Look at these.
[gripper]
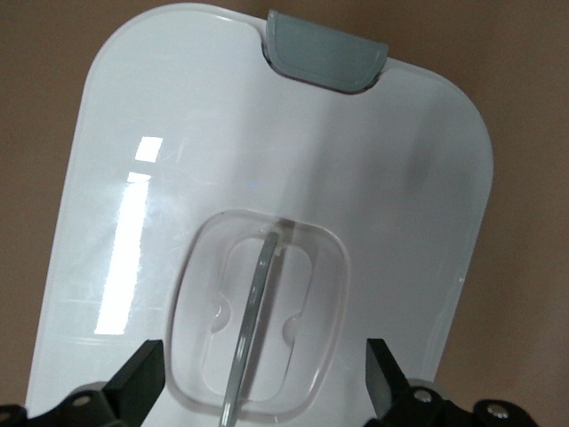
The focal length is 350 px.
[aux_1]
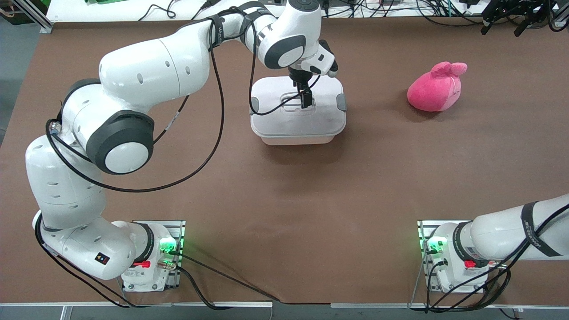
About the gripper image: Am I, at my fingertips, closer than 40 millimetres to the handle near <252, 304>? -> Nope
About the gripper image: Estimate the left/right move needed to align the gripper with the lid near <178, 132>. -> About 59 millimetres to the left, I think.
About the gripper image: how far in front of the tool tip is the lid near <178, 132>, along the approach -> About 63 millimetres along the axis.
